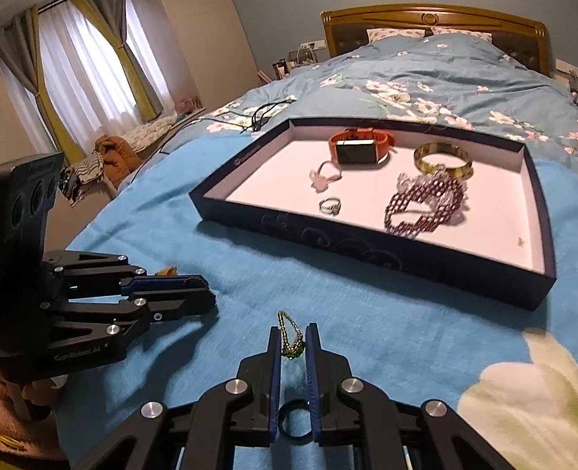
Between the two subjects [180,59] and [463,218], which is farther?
[180,59]

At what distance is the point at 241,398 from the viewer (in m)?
0.069

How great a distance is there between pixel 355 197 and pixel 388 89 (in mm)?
642

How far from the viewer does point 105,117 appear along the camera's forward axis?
188.3cm

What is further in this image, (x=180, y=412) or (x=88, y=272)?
(x=88, y=272)

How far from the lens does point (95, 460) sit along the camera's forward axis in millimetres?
35

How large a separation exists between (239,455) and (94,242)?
351mm

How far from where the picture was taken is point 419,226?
183 millimetres

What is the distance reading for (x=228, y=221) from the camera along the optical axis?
24.3 centimetres

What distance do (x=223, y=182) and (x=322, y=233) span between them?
14.9 centimetres

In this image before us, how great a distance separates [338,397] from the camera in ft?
0.235

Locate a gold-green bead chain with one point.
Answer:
(292,338)

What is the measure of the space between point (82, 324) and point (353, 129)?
313 mm

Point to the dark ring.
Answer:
(293,420)

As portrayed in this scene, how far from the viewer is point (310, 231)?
0.186 meters

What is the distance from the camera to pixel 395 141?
0.281 metres

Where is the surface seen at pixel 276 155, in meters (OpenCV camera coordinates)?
(-0.015, -0.101, 0.336)

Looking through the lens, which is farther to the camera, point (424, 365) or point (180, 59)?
point (180, 59)

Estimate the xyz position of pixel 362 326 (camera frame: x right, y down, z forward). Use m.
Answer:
(0.041, 0.050, 0.142)
